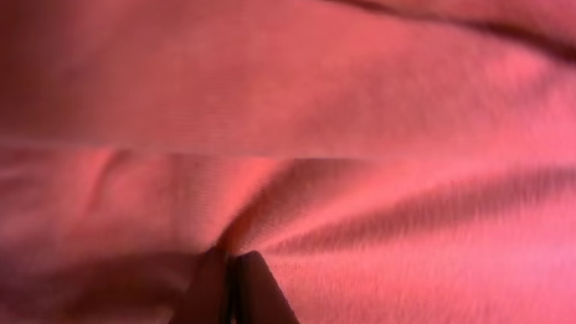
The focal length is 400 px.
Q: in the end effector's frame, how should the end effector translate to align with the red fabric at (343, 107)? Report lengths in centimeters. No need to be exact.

Approximately 2 cm right and 4 cm up.

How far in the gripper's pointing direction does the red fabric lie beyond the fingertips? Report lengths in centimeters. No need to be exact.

1 cm ahead.

